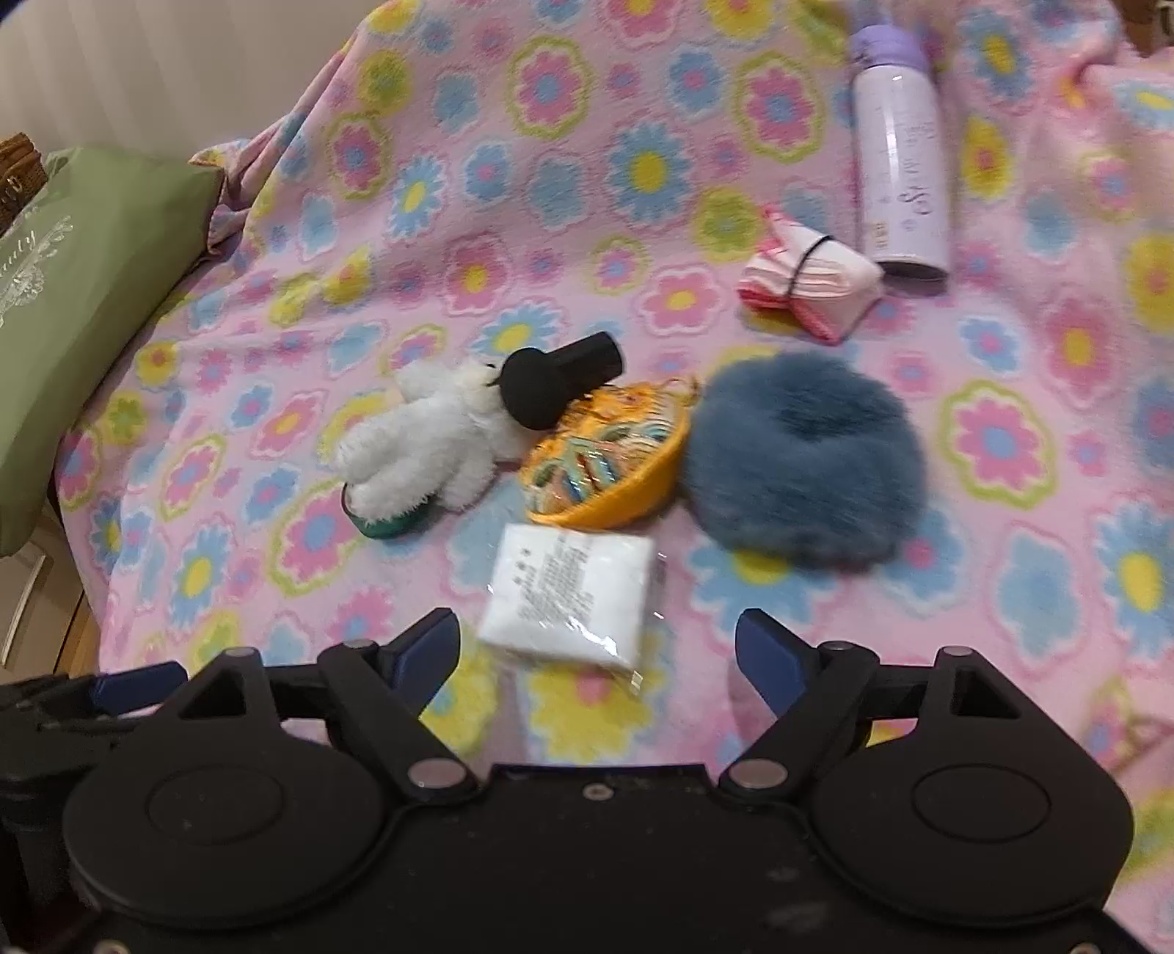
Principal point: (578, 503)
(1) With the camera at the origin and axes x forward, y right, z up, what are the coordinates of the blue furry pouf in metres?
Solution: (0.195, 0.076, 0.009)
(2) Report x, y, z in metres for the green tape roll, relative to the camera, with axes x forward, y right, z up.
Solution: (0.264, -0.106, -0.021)
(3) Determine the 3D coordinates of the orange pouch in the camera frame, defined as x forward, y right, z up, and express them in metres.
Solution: (0.212, 0.003, 0.005)
